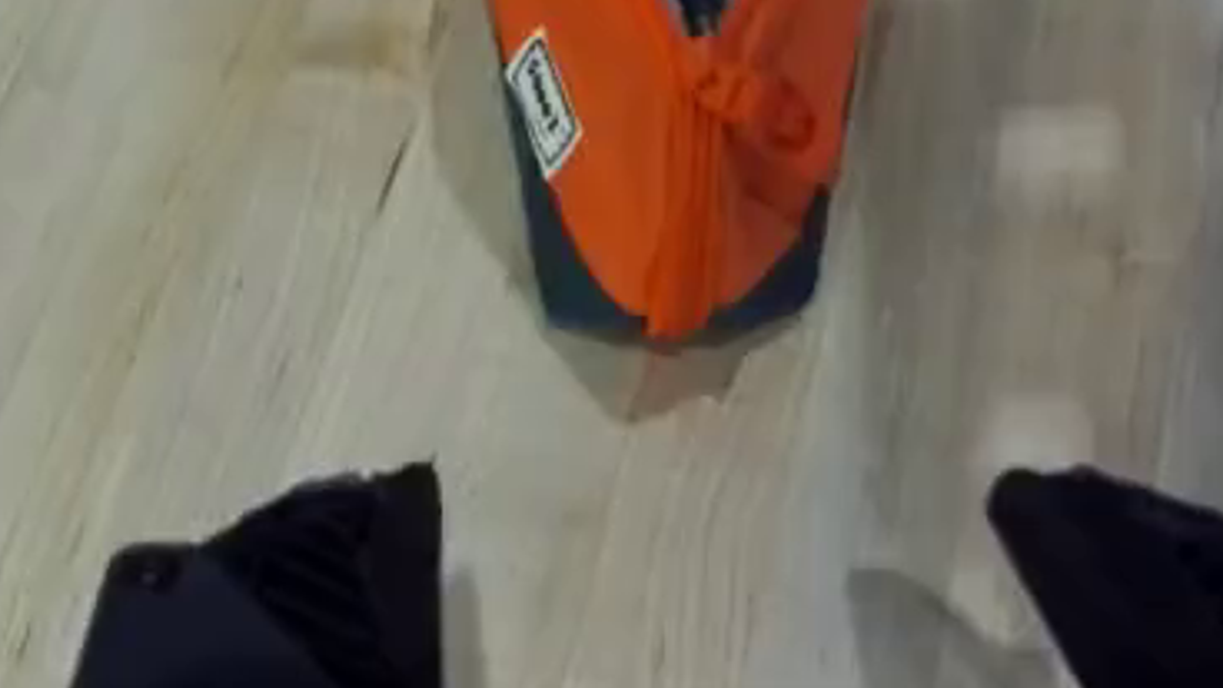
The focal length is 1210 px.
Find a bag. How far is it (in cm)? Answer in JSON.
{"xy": [679, 127], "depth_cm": 27.9}
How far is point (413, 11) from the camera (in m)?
0.397
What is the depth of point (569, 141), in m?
0.323
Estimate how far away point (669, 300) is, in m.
0.310
